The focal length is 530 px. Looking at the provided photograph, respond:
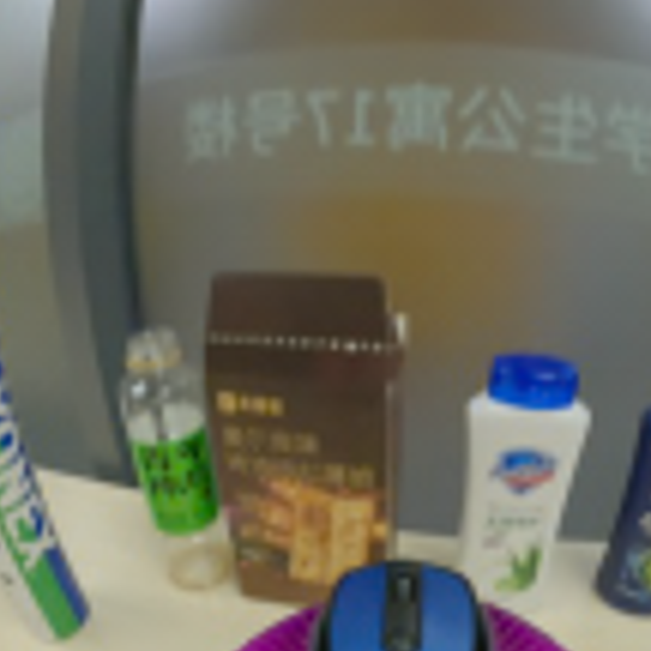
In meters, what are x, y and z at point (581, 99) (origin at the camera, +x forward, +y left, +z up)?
(0.403, -0.217, 0.214)

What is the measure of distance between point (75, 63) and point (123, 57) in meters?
0.073

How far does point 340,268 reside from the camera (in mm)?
513

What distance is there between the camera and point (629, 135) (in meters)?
0.398

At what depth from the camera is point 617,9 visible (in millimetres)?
363

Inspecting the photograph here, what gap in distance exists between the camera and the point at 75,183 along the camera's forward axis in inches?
18.57

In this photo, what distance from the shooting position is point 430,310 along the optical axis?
50.1cm

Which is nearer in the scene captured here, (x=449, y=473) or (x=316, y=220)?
(x=316, y=220)

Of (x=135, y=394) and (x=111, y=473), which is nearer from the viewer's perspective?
(x=135, y=394)

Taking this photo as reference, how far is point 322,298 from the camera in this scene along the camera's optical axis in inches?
11.75

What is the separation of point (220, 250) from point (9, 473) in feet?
1.031

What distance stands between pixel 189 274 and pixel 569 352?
40.0cm

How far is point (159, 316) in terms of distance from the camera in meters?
0.586

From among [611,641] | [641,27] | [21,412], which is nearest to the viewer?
[611,641]

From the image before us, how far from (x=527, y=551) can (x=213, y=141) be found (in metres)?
0.465

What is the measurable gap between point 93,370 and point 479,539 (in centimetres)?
42.7

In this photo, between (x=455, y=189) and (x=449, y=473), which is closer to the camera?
(x=455, y=189)

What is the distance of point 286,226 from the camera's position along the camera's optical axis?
1.690ft

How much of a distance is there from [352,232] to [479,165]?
13.3cm

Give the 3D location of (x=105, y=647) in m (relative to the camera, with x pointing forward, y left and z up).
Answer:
(0.329, 0.184, -0.239)

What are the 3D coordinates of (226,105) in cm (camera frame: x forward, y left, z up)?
(49.1, 10.4, 22.3)

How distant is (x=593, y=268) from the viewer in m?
0.444

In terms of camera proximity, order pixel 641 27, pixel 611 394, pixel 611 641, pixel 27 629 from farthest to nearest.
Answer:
pixel 611 394, pixel 641 27, pixel 27 629, pixel 611 641
